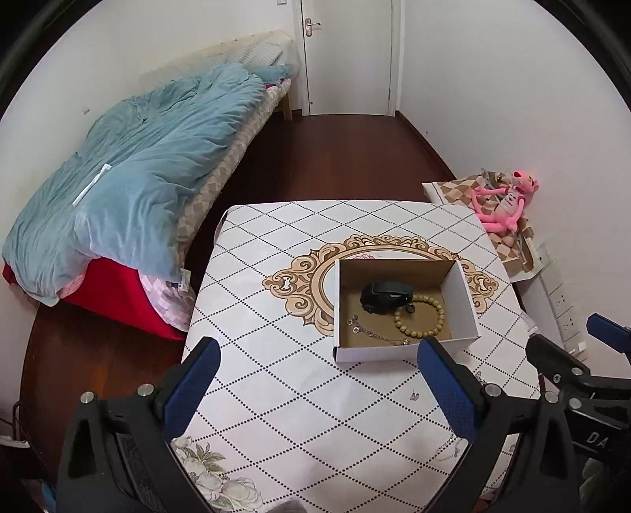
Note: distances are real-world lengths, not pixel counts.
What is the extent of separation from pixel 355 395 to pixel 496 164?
3.625ft

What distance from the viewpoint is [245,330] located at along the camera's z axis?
0.335m

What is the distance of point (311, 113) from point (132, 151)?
1.918 metres

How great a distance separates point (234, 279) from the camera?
390 millimetres

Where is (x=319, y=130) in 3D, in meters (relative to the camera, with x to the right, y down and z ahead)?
(0.014, -1.155, 1.803)

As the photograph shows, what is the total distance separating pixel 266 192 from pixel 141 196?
96.6cm

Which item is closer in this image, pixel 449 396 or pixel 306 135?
pixel 449 396

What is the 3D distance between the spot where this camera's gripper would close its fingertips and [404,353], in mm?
184

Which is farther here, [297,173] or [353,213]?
[297,173]

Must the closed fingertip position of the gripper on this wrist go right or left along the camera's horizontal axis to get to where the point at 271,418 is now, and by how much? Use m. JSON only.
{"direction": "left", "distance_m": 0.057}

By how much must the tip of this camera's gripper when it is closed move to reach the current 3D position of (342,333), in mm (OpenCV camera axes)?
(35, 55, 195)

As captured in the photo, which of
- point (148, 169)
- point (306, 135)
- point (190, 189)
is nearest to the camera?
point (148, 169)

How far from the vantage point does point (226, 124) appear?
0.662 metres

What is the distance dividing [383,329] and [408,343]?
0.041 m

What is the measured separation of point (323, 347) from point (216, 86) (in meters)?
1.469

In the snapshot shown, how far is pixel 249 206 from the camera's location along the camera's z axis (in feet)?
1.660

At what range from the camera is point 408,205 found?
48.3cm

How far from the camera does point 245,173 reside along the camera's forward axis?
55.70 inches

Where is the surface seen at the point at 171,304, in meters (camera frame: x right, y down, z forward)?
(-0.321, 0.079, 0.461)

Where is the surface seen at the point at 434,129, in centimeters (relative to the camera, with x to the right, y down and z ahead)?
(82.0, -97.6, 135.7)

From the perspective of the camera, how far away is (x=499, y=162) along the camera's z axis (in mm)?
764

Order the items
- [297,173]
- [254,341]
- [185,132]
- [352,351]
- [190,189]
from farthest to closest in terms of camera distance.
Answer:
[297,173], [185,132], [190,189], [254,341], [352,351]

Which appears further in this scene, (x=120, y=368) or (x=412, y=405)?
(x=120, y=368)

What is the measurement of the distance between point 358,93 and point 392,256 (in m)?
2.219

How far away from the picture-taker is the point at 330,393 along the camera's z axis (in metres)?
0.278

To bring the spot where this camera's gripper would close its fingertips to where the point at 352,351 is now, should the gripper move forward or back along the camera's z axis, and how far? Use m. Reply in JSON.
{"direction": "forward", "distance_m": 0.122}

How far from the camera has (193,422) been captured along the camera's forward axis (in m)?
0.249
